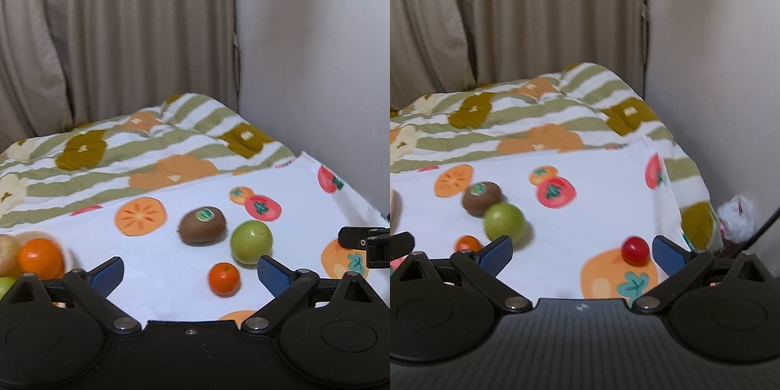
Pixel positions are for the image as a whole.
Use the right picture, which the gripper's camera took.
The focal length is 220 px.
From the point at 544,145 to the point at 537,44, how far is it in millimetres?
821

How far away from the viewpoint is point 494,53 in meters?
1.06

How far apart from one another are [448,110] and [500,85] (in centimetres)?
33.9

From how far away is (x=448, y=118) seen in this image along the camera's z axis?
34.50 inches

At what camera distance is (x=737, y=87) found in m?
0.55

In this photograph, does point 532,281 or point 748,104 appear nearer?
point 532,281

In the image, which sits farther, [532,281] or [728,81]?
[728,81]

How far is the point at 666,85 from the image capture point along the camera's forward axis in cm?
103.2

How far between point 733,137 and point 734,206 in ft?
0.78

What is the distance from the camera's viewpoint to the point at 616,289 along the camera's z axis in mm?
234

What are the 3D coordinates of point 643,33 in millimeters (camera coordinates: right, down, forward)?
(350, -937, 1020)

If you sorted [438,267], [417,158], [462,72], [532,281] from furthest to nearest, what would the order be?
[462,72], [417,158], [532,281], [438,267]

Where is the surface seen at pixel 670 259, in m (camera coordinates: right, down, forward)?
(0.045, 0.035, 0.109)

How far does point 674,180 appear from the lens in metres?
0.55

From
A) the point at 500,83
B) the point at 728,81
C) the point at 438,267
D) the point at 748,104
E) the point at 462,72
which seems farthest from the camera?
the point at 500,83

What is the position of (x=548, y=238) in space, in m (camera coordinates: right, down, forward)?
(-0.047, 0.056, 0.282)

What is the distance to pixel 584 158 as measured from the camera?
38.8 centimetres

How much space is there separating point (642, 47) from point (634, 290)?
1.34 metres

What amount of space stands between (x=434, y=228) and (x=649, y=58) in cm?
136.4

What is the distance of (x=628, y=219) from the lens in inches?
11.81

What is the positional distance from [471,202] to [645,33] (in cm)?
130.7

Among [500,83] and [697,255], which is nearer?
[697,255]

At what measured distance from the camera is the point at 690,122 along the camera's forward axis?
2.934ft
